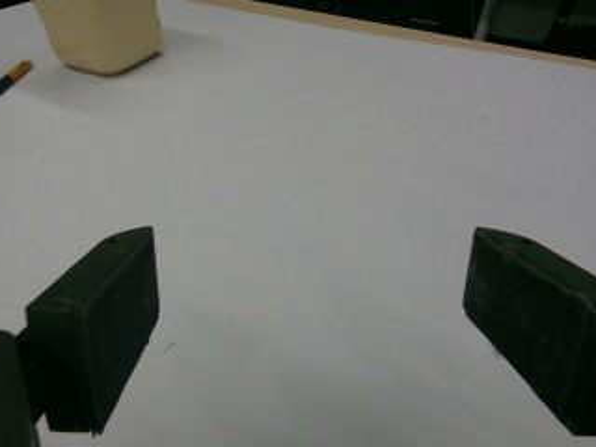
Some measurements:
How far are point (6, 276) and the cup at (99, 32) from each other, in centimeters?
22.9
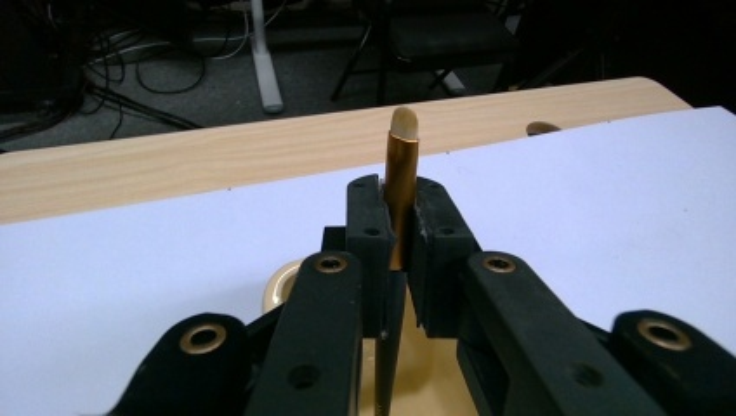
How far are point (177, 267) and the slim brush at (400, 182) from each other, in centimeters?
21.4
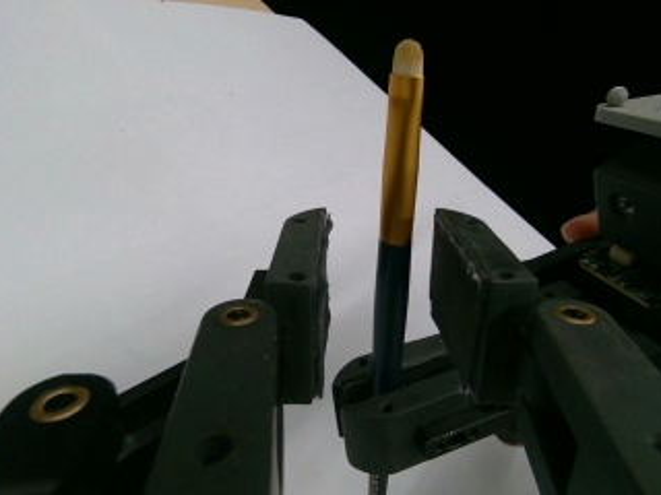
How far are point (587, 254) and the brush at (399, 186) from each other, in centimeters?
10.4
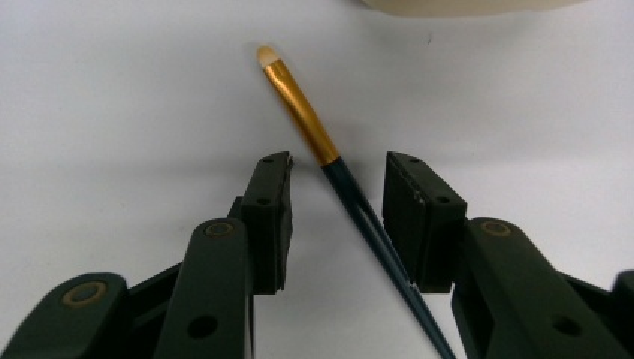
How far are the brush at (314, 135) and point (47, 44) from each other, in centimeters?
8.0
